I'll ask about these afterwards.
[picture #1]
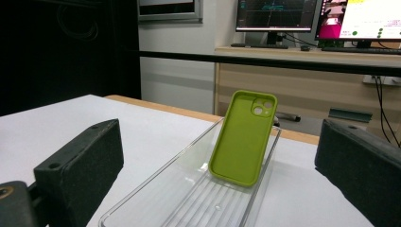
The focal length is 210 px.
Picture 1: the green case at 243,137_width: 0.076 meters
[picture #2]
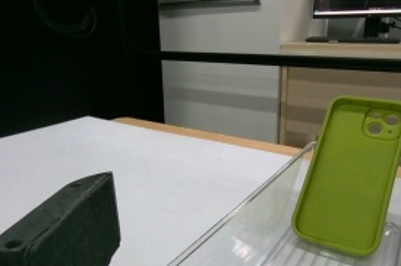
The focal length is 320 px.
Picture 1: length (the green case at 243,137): 0.153 meters
